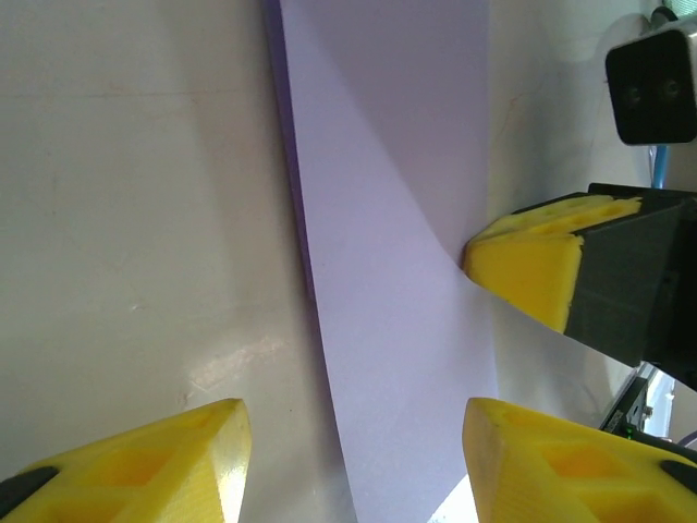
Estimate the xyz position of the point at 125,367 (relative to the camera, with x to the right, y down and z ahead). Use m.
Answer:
(-0.047, 0.023, 0.090)

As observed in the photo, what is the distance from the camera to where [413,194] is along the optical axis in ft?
0.484

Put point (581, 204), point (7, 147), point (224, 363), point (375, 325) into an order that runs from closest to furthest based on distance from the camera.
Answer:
point (7, 147), point (224, 363), point (375, 325), point (581, 204)

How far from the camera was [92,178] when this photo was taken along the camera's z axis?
81mm

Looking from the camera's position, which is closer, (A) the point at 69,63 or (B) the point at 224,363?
(A) the point at 69,63

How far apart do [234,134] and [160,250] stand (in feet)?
0.103

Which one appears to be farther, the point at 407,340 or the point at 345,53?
the point at 407,340

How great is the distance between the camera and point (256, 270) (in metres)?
0.109

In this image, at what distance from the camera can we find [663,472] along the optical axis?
6.1cm

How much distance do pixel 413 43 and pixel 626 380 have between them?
0.407 metres

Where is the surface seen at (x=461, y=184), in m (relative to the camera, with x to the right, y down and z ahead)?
(0.044, -0.030, 0.168)

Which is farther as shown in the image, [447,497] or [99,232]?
[447,497]

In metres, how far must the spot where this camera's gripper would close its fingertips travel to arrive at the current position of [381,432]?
0.066

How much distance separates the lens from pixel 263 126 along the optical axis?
0.105 m

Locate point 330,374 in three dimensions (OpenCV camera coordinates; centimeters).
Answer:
(-0.6, 3.5, 13.2)

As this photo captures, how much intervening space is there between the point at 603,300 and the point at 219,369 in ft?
0.420

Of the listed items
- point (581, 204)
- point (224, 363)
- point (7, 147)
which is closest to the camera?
point (7, 147)

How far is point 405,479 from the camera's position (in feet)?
0.551

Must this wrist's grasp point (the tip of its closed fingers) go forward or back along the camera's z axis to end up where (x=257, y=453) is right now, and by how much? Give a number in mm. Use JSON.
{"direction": "forward", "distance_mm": 23}

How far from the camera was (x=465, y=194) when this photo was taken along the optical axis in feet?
0.560

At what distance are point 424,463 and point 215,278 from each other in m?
0.125

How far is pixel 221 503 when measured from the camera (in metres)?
0.077

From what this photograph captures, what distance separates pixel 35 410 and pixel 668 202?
0.623 feet

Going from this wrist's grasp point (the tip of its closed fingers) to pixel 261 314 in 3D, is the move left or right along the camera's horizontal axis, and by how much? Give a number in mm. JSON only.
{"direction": "left", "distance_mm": 24}

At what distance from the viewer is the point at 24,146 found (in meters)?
0.073

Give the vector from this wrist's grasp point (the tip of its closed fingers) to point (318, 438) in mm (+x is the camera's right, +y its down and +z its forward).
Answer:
(-11, 20, 38)

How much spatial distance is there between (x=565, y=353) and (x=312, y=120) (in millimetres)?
244
